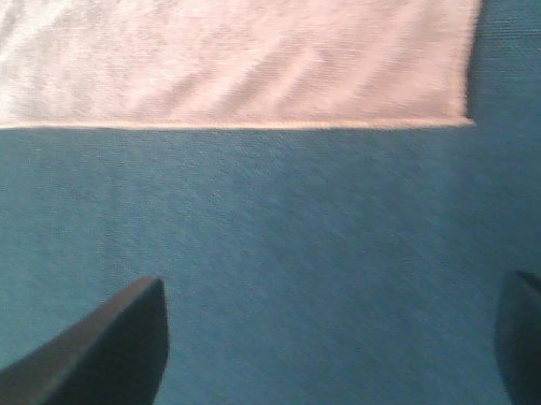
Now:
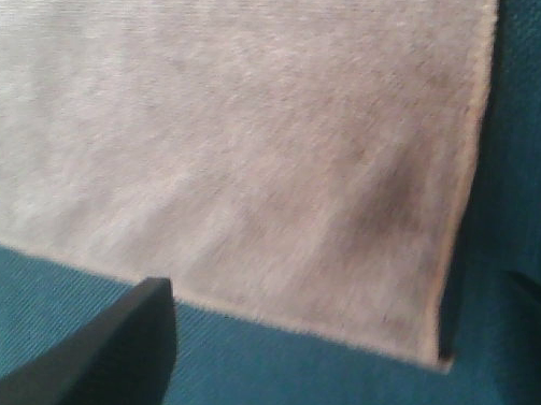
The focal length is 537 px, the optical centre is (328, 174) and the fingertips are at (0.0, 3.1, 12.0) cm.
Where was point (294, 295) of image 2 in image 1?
[360, 102]
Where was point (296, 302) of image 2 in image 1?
[362, 106]
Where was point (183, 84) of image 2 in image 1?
out of view
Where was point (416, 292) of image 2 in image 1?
[447, 72]
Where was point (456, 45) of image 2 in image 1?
out of view
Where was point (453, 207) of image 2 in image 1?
[467, 16]
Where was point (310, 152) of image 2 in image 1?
[370, 6]
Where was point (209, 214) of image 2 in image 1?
[295, 61]
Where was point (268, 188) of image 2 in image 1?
[339, 35]
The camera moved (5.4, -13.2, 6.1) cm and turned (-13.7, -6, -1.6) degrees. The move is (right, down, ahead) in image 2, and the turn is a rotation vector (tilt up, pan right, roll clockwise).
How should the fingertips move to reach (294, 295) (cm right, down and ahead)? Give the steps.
Match in image 1: (360, 102)
Lens distortion: small
Corrected for the turn = (360, 102) rotated by (13.7, 6, 1.6) degrees = (425, -36)
Disparity in y = -36 − 295 = -331 px
Pixels from centre = -36 − 174 = -210 px
Depth = (focal length × move down − pixels from centre × move ahead) ÷ disparity = (537 × (-13.2) − (-210) × 6.1) ÷ (-331) = (-7088.4 − (-1281)) ÷ (-331) = -5807.4 ÷ (-331) = 17.5 cm
Right of the camera = (x − centre x) × depth ÷ focal length = (294 − 328) × 17.5 ÷ 537 = -1.1 cm
Down from the camera = (y − centre y) × depth ÷ focal length = (295 − 174) × 17.5 ÷ 537 = 3.9 cm
From the fingertips = (right, down, depth) − fingertips = (-1.1, 3.9, 17.5) − (0.0, 3.1, 12.0) = (-1.1, 0.8, 5.5) cm
Between the fingers? no
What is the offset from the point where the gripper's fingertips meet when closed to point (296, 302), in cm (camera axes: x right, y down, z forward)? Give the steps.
Match in image 1: (362, 106)
Lens distortion: small
Corrected for the turn = (362, 106) rotated by (13.7, 6, 1.6) degrees = (427, -31)
Disparity in y = -31 − 302 = -333 px
Pixels from centre = -31 − 174 = -205 px
Depth = (focal length × move down − pixels from centre × move ahead) ÷ disparity = (537 × (-13.2) − (-205) × 6.1) ÷ (-333) = (-7088.4 − (-1250.5)) ÷ (-333) = -5837.9 ÷ (-333) = 17.5 cm
Right of the camera = (x − centre x) × depth ÷ focal length = (296 − 328) × 17.5 ÷ 537 = -1.0 cm
Down from the camera = (y − centre y) × depth ÷ focal length = (302 − 174) × 17.5 ÷ 537 = 4.2 cm
From the fingertips = (right, down, depth) − fingertips = (-1.0, 4.2, 17.5) − (0.0, 3.1, 12.0) = (-1.0, 1.1, 5.5) cm
Between the fingers? no
